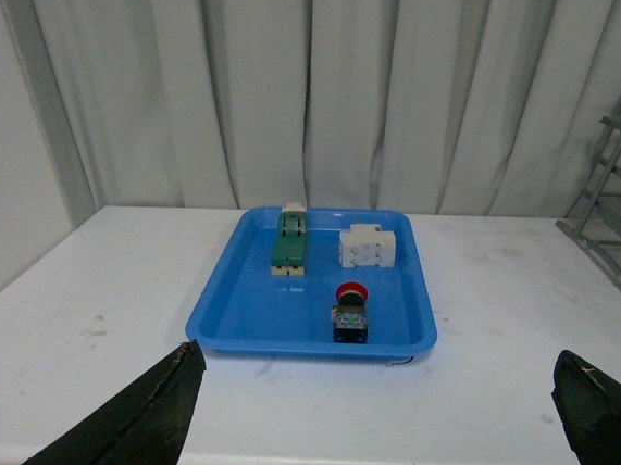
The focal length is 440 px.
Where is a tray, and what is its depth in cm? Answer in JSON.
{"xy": [258, 303], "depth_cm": 53.8}
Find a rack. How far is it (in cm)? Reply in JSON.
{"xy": [617, 269], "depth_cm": 59.0}
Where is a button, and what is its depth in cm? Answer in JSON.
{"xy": [351, 310], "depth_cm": 47.9}
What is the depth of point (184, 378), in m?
0.089
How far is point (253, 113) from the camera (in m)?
0.648
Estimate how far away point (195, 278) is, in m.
0.584
